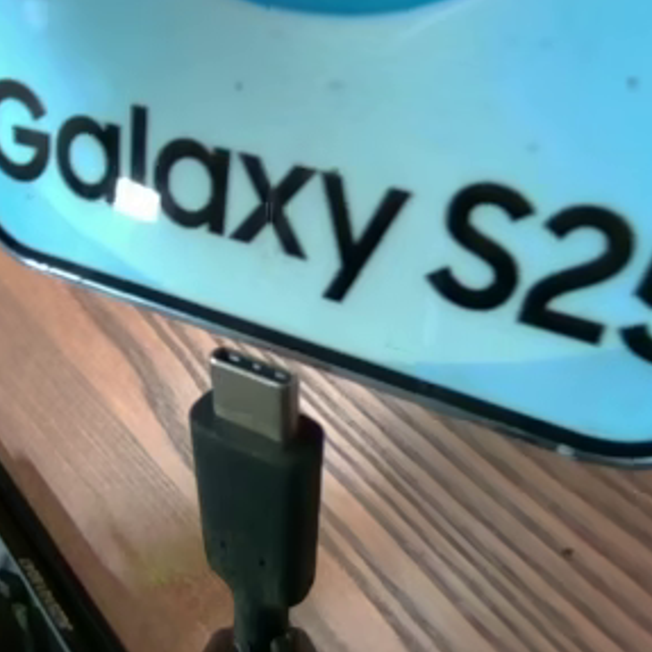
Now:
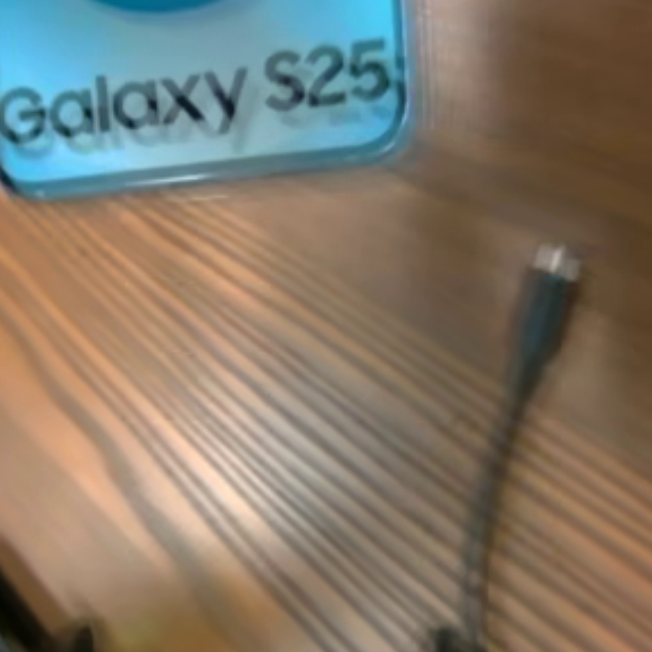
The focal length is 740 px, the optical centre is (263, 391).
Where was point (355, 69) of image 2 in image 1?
moved
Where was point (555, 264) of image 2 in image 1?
out of view
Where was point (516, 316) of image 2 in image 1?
hidden
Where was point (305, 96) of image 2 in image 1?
moved
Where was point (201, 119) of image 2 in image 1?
moved
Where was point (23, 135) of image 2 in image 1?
moved
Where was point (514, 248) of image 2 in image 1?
out of view
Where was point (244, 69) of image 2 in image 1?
moved
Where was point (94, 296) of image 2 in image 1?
hidden
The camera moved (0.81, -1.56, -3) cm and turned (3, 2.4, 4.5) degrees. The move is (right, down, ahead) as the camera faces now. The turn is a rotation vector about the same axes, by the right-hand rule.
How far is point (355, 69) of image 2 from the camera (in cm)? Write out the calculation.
Match in image 1: it moved, so can't triangulate
Estimated depth ≈ 10.7 cm
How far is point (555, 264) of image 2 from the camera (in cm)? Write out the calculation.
Match in image 1: out of view, so can't triangulate
Estimated depth ≈ 20.7 cm
